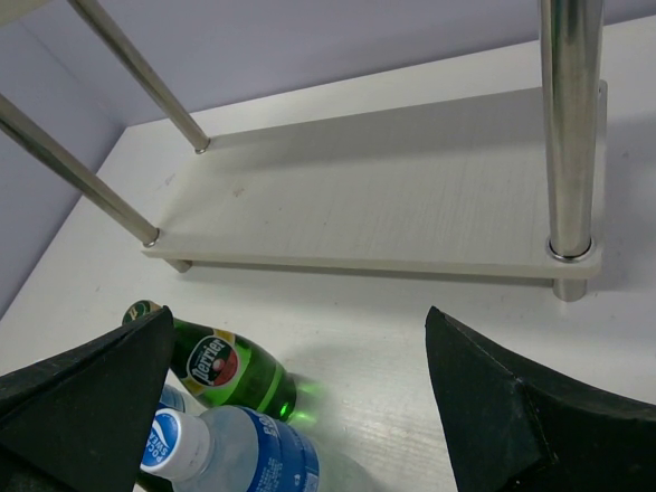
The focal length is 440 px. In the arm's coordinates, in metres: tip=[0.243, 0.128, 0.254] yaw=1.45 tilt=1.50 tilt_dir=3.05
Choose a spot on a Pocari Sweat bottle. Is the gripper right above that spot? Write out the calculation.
Pocari Sweat bottle: pixel (245, 474)
Going straight down, the gripper lands at: (457, 461)
Gap right in the image ≈ -0.076 m
Gap up in the image ≈ -0.029 m
Image right, in the arm's axes = (cos(yaw), sin(yaw)) = (cos(1.45), sin(1.45)) = (0.121, 0.993)
Image up, in the arm's axes = (-sin(yaw), cos(yaw)) = (-0.993, 0.121)
Move = gap right × image right + gap up × image up = -0.076 × (0.121, 0.993) + (-0.029) × (-0.993, 0.121) = (0.020, -0.079) m
Target = tip + move = (0.243, 0.128) + (0.020, -0.079) = (0.263, 0.049) m
Distance to move = √(0.020² + (-0.079)²) = 0.081 m
Lined up (within 0.02 m)? 0.081 ≥ 0.02, so no
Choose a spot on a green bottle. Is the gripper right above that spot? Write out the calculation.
Green bottle: pixel (222, 368)
Going straight down, the gripper lands at: (457, 461)
Gap right in the image ≈ -0.142 m
Gap up in the image ≈ 0.058 m
Image right, in the arm's axes = (cos(yaw), sin(yaw)) = (cos(1.45), sin(1.45)) = (0.121, 0.993)
Image up, in the arm's axes = (-sin(yaw), cos(yaw)) = (-0.993, 0.121)
Move = gap right × image right + gap up × image up = -0.142 × (0.121, 0.993) + 0.058 × (-0.993, 0.121) = (-0.075, -0.134) m
Target = tip + move = (0.243, 0.128) + (-0.075, -0.134) = (0.168, -0.006) m
Distance to move = √((-0.075)² + (-0.134)²) = 0.154 m
Lined up (within 0.02 m)? 0.154 ≥ 0.02, so no
